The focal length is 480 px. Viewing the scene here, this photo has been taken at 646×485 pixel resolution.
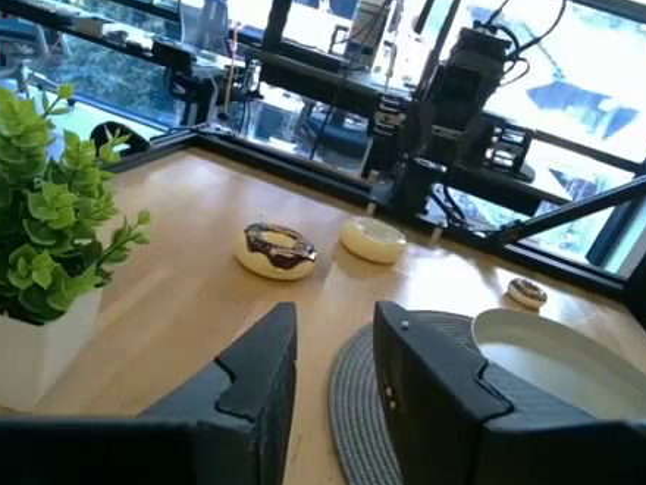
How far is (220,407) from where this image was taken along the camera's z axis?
60 mm

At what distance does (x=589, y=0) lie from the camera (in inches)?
116.25

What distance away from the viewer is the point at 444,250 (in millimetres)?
712

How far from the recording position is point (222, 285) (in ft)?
1.415

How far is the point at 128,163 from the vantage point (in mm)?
610

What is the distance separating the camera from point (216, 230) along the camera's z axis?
1.751 feet

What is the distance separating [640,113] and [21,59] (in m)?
4.689

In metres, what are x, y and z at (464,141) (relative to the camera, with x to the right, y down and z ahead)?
(0.163, -0.117, 0.562)

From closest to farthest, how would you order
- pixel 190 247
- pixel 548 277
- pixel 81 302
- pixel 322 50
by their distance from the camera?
pixel 81 302
pixel 190 247
pixel 548 277
pixel 322 50

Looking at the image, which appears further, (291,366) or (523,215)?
(523,215)

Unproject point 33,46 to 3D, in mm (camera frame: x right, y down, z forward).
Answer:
(-2411, -1629, 3774)

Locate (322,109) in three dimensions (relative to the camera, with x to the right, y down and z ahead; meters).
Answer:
(-0.005, -0.368, 1.320)

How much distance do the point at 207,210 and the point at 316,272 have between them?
6.34 inches

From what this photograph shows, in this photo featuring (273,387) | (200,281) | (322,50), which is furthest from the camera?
(322,50)

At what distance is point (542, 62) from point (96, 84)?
11.063ft

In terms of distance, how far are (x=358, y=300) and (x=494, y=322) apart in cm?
14.8

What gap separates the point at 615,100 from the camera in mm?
3119

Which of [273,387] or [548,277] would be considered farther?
[548,277]

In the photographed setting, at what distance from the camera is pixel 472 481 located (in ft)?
0.211

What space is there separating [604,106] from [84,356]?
11.730 feet

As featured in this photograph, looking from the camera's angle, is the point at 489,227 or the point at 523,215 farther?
the point at 523,215

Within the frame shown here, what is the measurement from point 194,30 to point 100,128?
2.819m

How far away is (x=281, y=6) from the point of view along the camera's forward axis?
119.2cm
